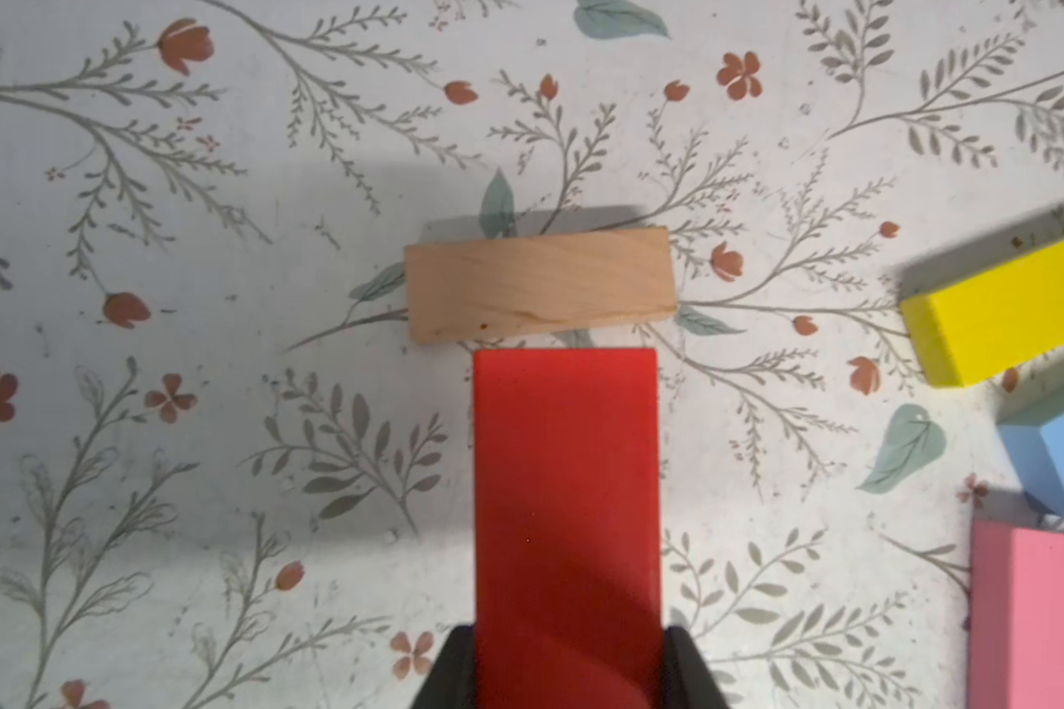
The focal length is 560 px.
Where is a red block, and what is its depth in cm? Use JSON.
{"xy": [565, 557], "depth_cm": 8.3}
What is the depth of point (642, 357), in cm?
8.7
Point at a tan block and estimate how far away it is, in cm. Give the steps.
Pixel: (541, 284)
Endpoints: (406, 296), (673, 274)
Size in the image = √((673 - 406)² + (296 - 274)²) = 268 px
Actual size ≈ 7.4 cm
Distance from the camera = focal length × actual size / size in the image = 560 × 7.4 / 268 = 15.5 cm
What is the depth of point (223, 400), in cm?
15.3
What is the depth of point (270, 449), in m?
0.153
